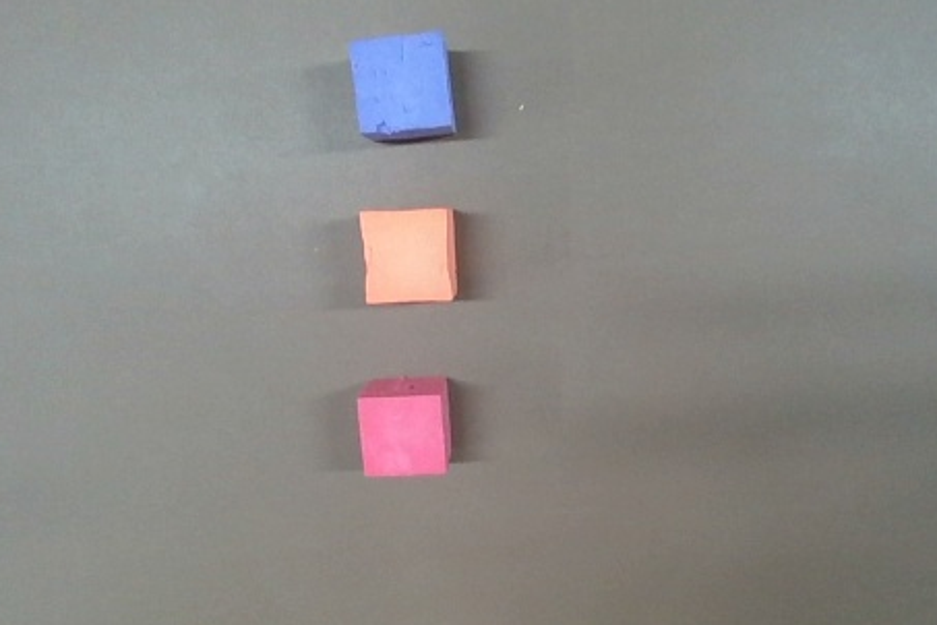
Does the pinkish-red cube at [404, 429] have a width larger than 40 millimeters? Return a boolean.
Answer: true
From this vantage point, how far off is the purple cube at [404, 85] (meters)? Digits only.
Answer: 0.515
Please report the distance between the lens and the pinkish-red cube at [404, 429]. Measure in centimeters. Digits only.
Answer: 57.1
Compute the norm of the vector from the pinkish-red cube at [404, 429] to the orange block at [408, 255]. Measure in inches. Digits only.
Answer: 4.8
